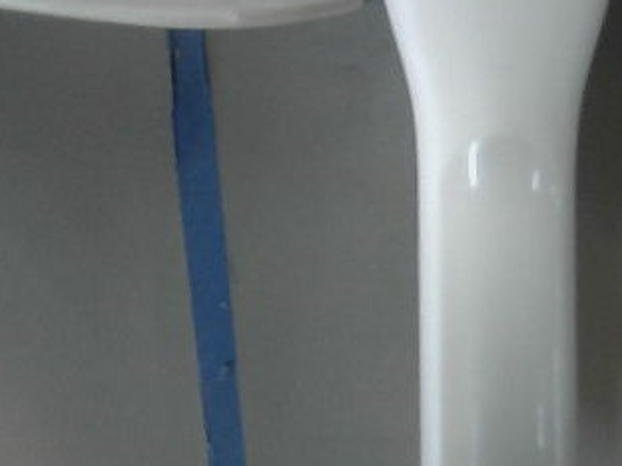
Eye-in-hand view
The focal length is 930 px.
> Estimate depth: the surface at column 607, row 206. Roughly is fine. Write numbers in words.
nineteen centimetres
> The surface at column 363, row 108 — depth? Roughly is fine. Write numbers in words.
twenty centimetres
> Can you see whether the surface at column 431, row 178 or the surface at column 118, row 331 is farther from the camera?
the surface at column 118, row 331
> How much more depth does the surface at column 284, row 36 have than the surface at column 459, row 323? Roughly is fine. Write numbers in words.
eight centimetres
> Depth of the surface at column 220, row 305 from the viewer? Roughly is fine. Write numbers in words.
twenty-three centimetres
